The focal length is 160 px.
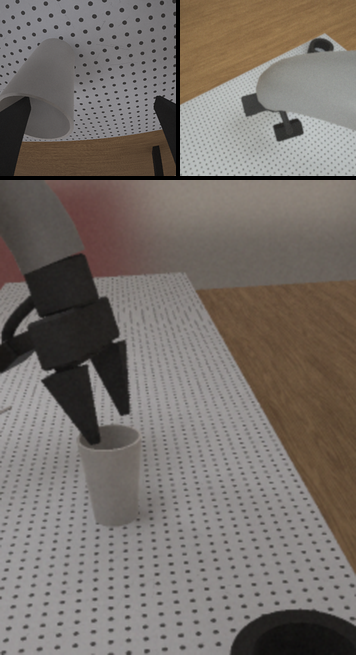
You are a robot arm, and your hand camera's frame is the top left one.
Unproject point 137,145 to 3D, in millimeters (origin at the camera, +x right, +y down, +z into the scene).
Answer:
(632, 742, 1924)

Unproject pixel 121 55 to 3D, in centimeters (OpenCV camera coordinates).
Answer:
(4.1, -4.0, 19.0)

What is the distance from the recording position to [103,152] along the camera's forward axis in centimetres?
212.3

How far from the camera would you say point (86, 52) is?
7.49 inches

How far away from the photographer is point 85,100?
254mm

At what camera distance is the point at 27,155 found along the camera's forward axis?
2.53m

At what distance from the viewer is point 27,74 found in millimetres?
121

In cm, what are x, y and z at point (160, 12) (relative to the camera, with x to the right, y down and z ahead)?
(7.8, -7.9, 14.7)

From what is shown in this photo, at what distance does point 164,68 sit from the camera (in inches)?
7.88

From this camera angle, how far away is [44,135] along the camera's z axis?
152 millimetres

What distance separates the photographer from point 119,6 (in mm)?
147

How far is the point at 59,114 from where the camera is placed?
16.3cm
